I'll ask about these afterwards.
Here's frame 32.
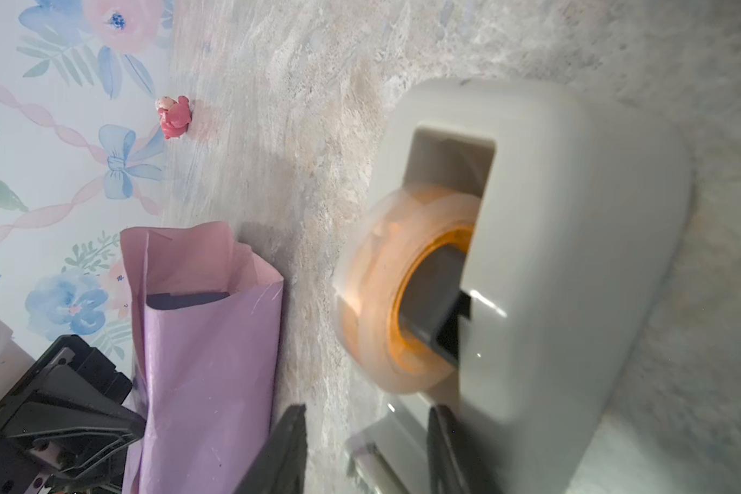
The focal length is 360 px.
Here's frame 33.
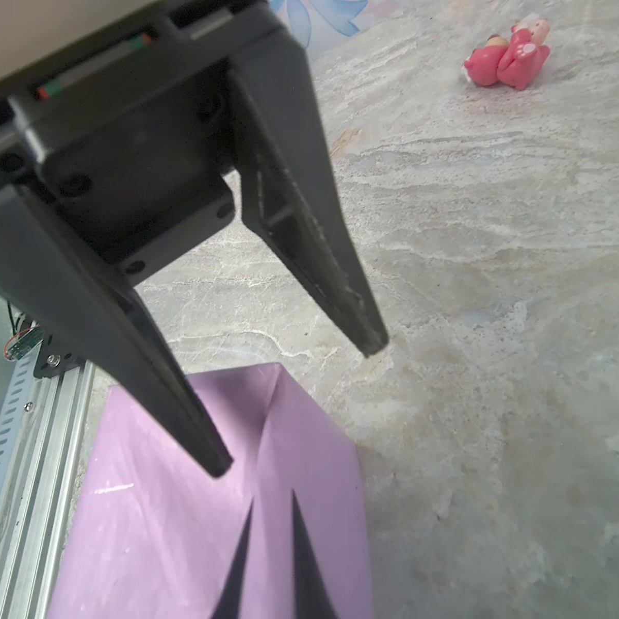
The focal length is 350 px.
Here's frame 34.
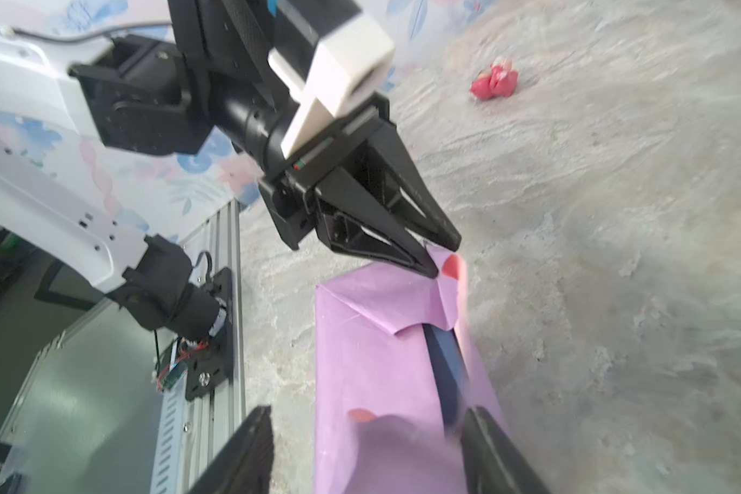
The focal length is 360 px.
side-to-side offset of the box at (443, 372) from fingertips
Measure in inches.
1.5 inches right, roughly.
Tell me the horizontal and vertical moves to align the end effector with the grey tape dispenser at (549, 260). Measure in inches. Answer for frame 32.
1.3 inches right and 2.1 inches up should do it.
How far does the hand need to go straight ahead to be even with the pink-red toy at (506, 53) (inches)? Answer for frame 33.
11.0 inches or so.
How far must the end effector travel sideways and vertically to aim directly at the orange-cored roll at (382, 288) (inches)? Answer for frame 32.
0.1 inches right and 1.6 inches up should do it.
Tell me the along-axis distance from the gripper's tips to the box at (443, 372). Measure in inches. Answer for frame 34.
Roughly 2.4 inches ahead of the tips.
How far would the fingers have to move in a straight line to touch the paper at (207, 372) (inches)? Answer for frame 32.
I'd put it at 6.2 inches.
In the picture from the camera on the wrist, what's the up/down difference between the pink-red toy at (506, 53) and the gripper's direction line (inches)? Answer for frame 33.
5.3 inches up.
